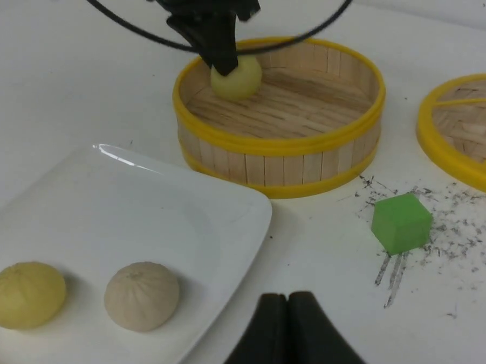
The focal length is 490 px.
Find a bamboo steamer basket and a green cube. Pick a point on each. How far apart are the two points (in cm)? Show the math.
Bamboo steamer basket: at (285, 141), depth ≈ 43.5 cm
Green cube: at (402, 218), depth ≈ 40.1 cm
Gap in the image plane ≈ 11.7 cm
Depth gap = 43.5 - 40.1 = 3.4 cm
Straight-line distance = √(gap in the image plane² + depth gap²) = √(11.7² + 3.4²) = 12.2 cm
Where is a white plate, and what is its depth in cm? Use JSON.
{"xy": [119, 209], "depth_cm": 46.9}
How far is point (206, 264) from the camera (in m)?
0.41
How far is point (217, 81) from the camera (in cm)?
52.8
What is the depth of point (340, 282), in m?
0.40
